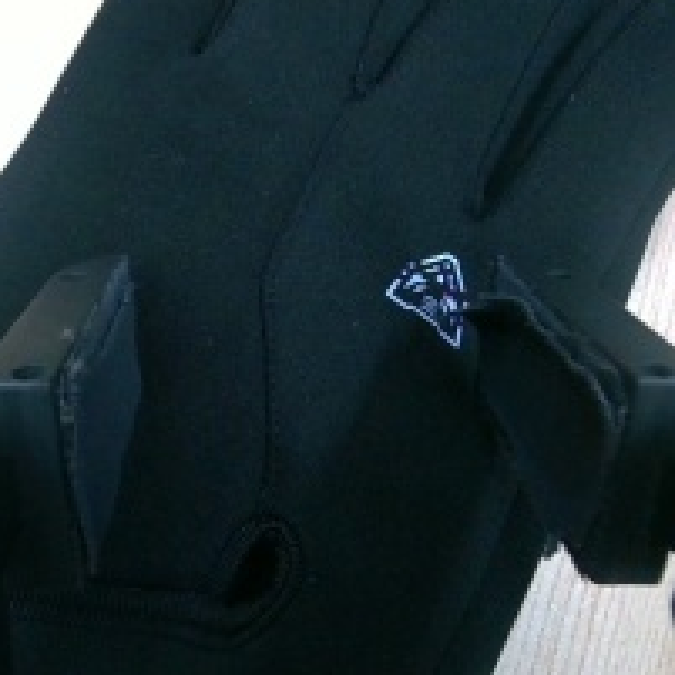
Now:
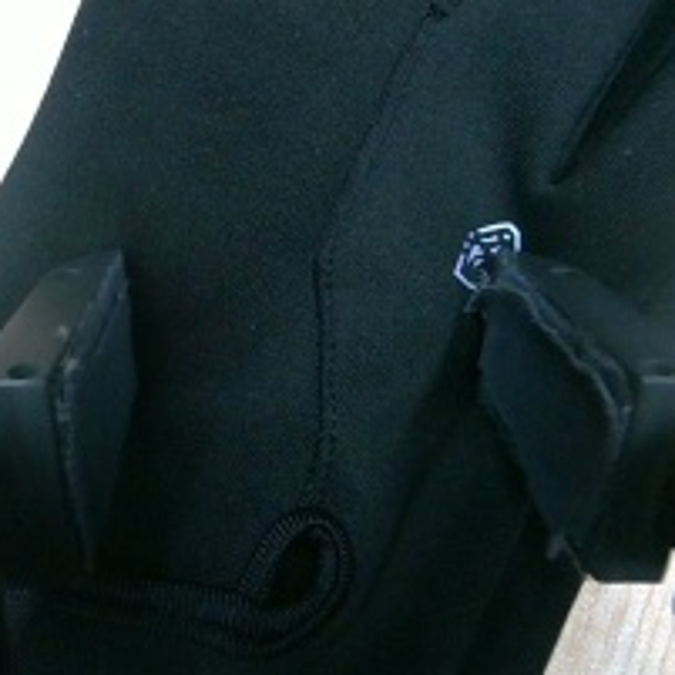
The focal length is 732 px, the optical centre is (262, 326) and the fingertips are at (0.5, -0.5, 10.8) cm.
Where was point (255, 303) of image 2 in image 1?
[212, 320]
